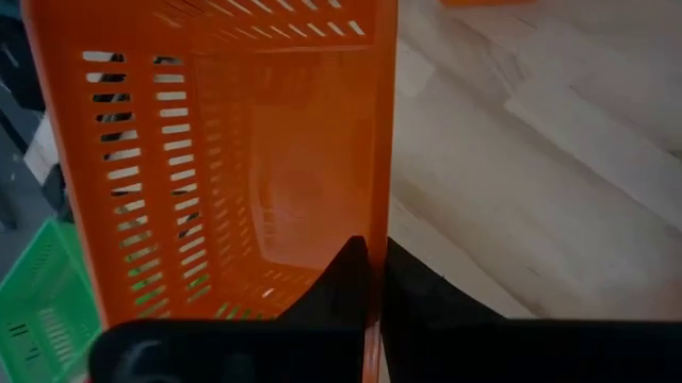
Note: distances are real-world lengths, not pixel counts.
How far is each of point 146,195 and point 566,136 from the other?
35.3 centimetres

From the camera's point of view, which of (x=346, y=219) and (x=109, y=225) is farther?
(x=346, y=219)

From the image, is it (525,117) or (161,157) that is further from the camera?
(525,117)

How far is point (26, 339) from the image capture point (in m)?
0.35

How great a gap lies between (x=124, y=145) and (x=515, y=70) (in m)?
0.35

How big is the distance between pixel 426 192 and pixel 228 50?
0.26m

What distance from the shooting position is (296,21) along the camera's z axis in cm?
15.6

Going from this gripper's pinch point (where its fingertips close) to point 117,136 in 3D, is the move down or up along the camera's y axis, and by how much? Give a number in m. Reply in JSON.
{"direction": "up", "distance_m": 0.043}

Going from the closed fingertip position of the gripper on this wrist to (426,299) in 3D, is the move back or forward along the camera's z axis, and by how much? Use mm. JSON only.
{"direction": "back", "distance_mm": 42}

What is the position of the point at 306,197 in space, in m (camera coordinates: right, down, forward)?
(-0.021, 0.002, 0.194)

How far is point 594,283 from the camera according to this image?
319 mm

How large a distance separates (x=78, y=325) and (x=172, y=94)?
1.152 feet

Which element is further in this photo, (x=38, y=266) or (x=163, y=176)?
(x=38, y=266)

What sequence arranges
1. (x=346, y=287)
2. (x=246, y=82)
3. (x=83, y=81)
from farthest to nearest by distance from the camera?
1. (x=246, y=82)
2. (x=83, y=81)
3. (x=346, y=287)

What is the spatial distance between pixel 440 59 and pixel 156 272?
1.117ft

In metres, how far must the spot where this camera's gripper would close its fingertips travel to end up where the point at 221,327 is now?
0.08

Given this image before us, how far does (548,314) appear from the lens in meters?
0.33

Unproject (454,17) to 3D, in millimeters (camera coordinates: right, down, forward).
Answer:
(119, -190, 366)

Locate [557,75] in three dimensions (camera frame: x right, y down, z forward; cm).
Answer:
(20.8, -11.6, 33.1)

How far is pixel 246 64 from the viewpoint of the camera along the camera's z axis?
18.2 centimetres

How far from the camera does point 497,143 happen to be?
351 millimetres

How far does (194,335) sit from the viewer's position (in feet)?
0.11

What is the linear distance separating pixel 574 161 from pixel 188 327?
1.236 feet

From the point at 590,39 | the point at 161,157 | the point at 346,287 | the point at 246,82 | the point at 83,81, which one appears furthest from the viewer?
the point at 590,39

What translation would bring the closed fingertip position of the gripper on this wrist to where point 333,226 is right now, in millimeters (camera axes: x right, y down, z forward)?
(-16, -1, 84)

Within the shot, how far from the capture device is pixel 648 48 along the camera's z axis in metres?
0.30

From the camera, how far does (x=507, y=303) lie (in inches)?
13.64
